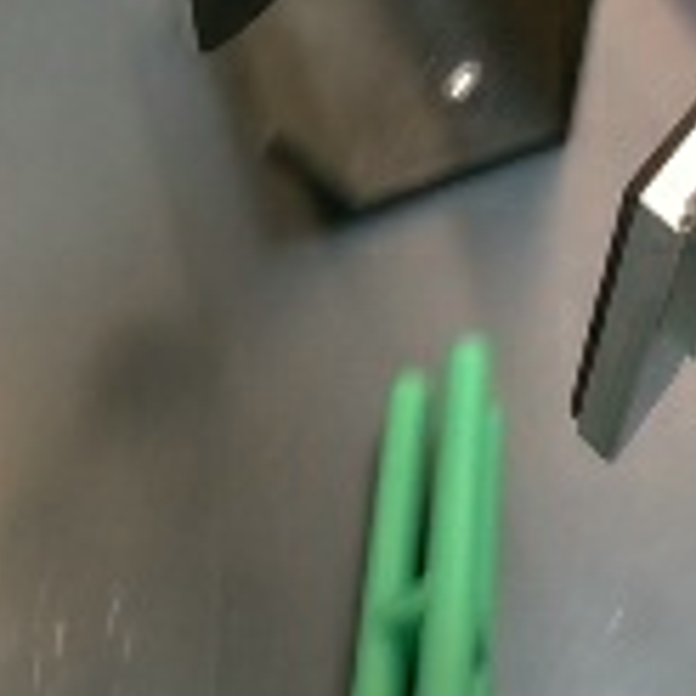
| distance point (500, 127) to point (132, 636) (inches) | 6.5 |
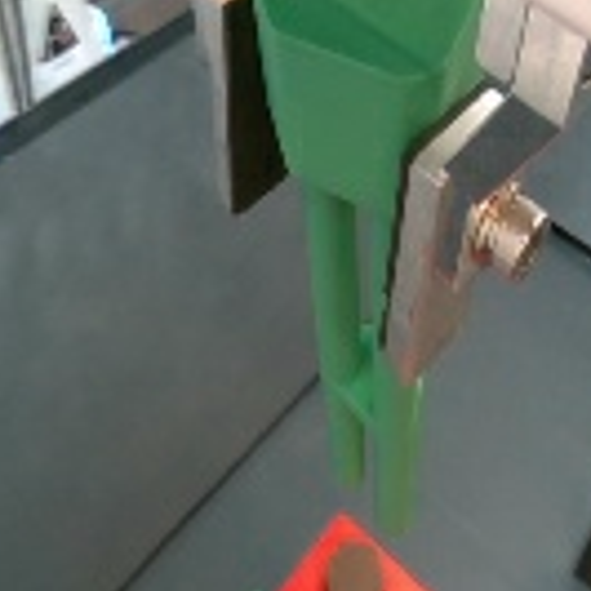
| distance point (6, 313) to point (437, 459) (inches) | 11.8 |
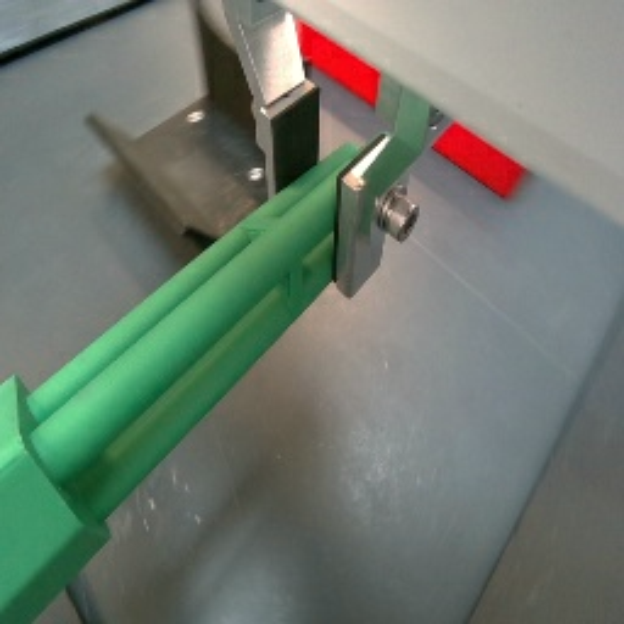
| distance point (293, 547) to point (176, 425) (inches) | 3.8 |
